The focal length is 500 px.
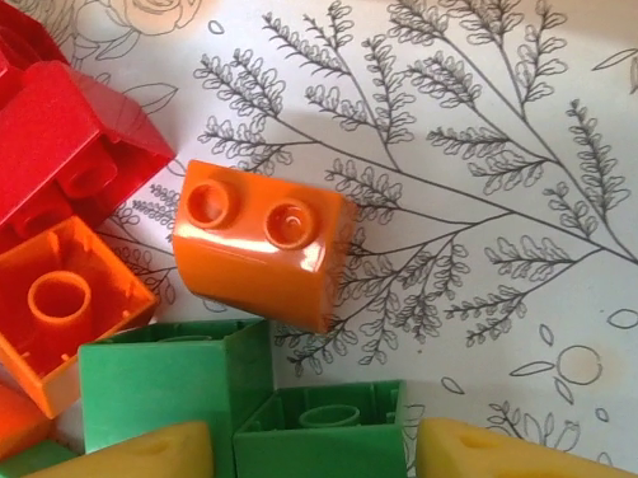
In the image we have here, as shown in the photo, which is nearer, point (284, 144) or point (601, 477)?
point (601, 477)

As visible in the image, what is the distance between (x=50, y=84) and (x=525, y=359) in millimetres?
118

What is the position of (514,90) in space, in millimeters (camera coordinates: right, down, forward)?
(44, -33, 113)

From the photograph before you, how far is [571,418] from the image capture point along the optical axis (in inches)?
4.32

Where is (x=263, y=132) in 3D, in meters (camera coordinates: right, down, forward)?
(-0.014, -0.026, 0.124)

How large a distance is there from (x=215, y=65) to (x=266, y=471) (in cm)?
9.6

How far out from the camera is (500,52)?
0.374 ft

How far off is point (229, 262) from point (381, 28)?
0.07 metres

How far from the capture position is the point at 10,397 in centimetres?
13.0

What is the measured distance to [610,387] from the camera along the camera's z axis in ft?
0.35

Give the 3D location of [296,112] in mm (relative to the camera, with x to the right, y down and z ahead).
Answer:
(-6, -31, 123)

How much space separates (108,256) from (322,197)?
61mm

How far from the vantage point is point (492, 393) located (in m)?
0.11

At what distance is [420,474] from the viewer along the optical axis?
9.1 cm

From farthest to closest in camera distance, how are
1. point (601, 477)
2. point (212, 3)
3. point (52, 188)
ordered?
point (212, 3) → point (52, 188) → point (601, 477)

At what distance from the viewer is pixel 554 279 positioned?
0.11m

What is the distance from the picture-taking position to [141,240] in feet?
0.43

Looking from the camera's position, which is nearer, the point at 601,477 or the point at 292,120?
the point at 601,477

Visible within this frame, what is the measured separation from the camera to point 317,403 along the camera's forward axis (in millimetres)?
116

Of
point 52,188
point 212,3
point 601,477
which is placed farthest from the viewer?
point 212,3

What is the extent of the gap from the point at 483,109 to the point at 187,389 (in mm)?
88

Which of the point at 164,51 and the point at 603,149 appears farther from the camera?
the point at 164,51
